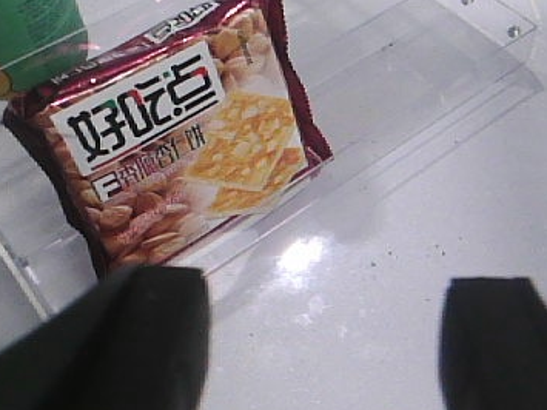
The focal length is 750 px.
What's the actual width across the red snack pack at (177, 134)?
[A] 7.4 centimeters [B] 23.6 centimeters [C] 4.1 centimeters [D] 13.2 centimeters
D

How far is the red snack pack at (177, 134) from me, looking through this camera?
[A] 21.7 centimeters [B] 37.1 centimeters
B

